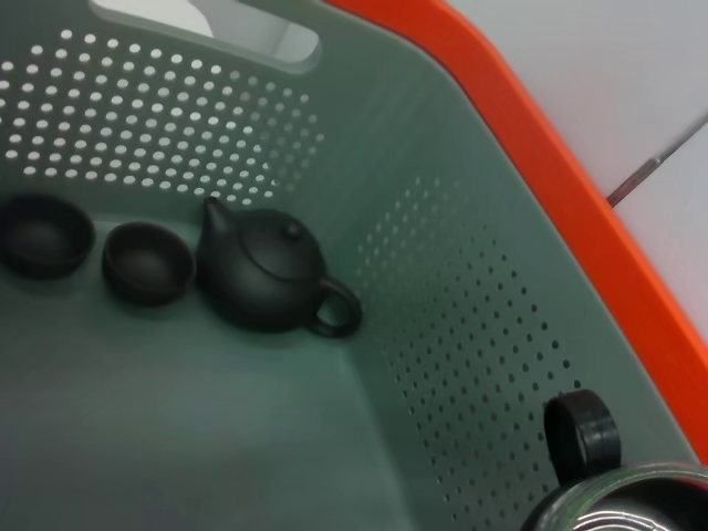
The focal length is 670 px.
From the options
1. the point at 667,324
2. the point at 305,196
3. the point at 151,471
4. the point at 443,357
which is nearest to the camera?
the point at 667,324

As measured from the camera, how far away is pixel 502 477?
317mm

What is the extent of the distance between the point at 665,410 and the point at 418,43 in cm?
20.8

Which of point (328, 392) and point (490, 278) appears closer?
point (490, 278)

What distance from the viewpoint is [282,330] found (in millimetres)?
375

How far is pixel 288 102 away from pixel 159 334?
14.0cm

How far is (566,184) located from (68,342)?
0.243 meters

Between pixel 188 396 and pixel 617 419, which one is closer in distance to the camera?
pixel 617 419

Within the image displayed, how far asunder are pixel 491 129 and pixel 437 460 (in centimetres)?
17.2

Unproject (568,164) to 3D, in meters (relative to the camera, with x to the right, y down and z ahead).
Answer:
(0.092, -0.047, 0.299)

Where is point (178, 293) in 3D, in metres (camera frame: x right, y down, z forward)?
(-0.097, 0.013, 0.357)

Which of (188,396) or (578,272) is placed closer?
(578,272)

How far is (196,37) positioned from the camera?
0.319 m

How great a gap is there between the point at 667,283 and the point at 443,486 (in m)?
0.151

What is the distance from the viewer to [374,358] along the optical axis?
0.398m

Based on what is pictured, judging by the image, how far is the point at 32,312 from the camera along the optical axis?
323 millimetres

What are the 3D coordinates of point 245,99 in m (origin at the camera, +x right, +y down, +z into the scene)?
(-0.060, -0.088, 0.348)

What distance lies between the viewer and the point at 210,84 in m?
0.337

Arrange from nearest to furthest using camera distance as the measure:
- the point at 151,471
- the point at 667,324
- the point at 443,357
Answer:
the point at 667,324 < the point at 151,471 < the point at 443,357

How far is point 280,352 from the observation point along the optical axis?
387 mm

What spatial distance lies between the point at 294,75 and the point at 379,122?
0.054m

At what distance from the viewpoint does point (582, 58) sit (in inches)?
13.30

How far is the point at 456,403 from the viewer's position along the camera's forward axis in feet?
1.127
